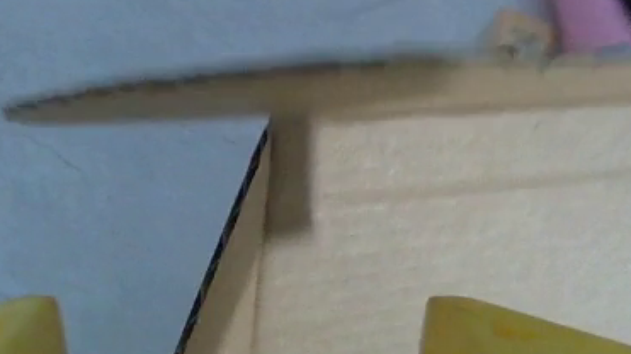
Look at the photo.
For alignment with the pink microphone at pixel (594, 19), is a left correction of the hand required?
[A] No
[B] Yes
[A] No
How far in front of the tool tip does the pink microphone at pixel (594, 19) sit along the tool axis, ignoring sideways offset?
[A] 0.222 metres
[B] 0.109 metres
[A] 0.222 metres
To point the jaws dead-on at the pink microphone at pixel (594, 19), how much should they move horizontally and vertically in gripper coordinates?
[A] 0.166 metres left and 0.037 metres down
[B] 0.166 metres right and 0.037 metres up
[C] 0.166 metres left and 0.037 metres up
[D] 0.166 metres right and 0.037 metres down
[D] 0.166 metres right and 0.037 metres down
